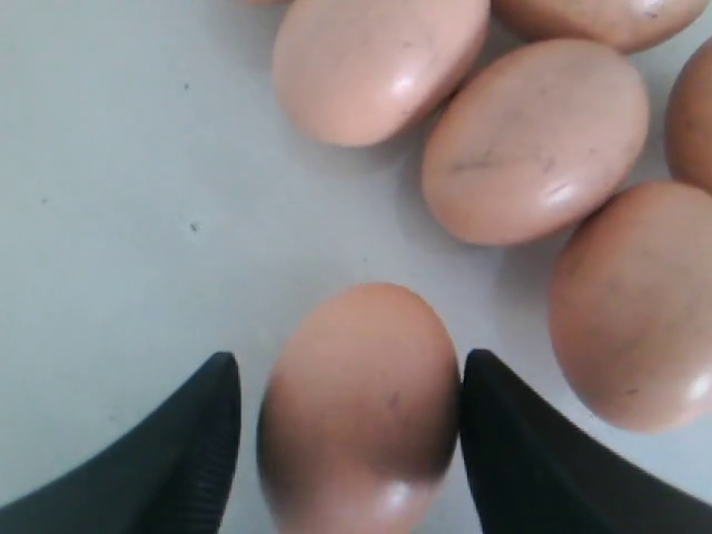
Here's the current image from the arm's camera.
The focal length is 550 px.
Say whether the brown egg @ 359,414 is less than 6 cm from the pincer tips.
Yes.

